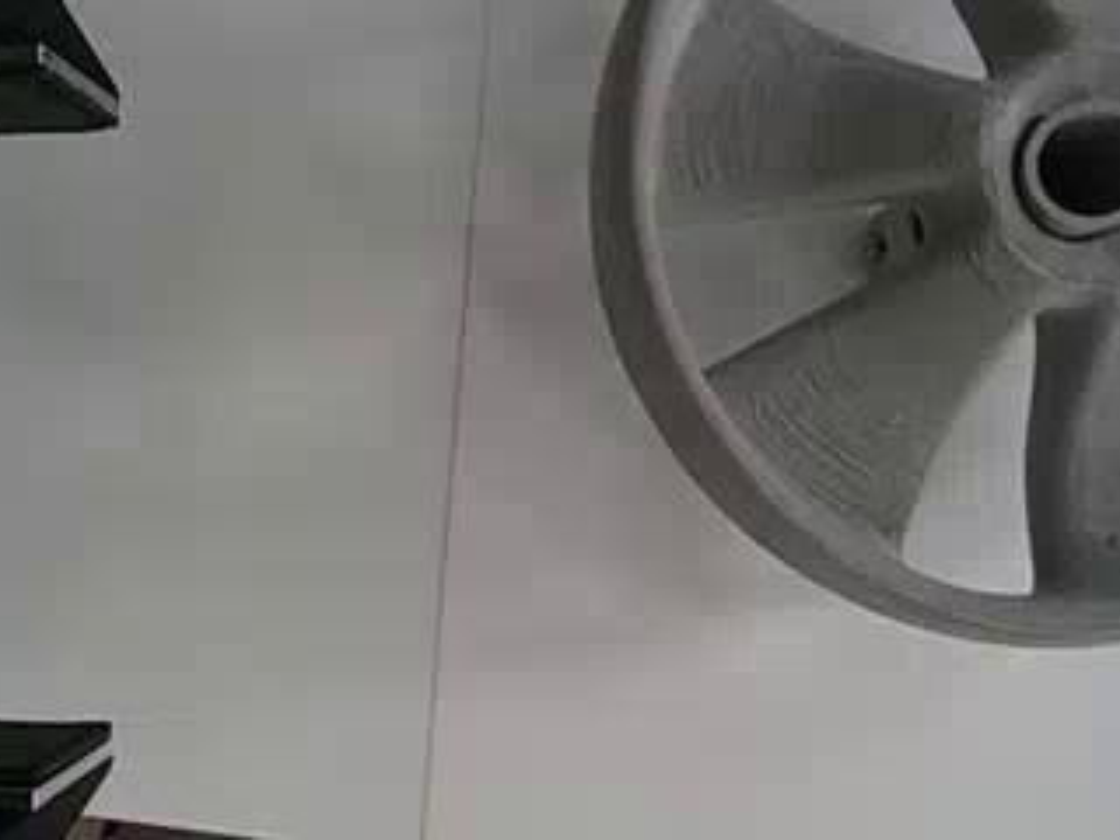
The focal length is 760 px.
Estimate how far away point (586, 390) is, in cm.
34.5
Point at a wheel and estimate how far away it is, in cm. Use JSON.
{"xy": [1027, 180], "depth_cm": 22.0}
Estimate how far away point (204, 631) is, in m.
0.357
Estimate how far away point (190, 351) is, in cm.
36.1
